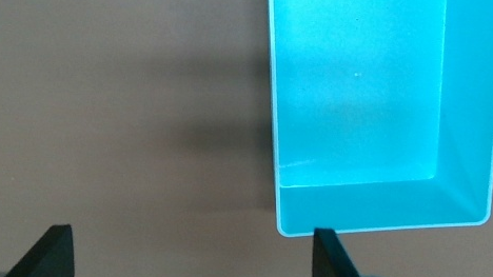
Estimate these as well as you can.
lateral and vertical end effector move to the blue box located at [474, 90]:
right: 298 millimetres, up: 25 millimetres
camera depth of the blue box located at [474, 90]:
459 millimetres
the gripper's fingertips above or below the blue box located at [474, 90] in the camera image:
below
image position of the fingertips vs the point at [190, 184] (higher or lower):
lower
